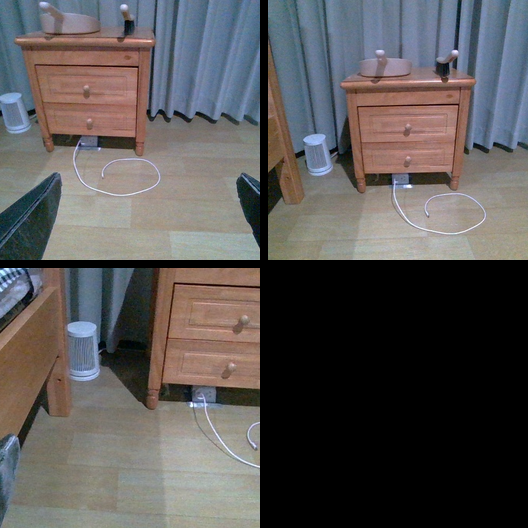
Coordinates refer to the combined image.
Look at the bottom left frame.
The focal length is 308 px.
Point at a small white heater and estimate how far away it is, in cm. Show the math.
Pixel: (84, 350)
Edge pixels: (81, 321), (85, 380)
Size in the image = sqrt((85 - 81)^2 + (380 - 321)^2) = 59 px
Physical size ≈ 19.5 cm
Distance from the camera = focal length * physical size / size in the image = 308 * 19.5 / 59 = 101.8 cm
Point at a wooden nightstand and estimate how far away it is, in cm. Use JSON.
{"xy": [244, 325], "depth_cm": 79.7}
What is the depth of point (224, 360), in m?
0.85
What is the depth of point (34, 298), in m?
0.64
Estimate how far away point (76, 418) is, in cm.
94.4
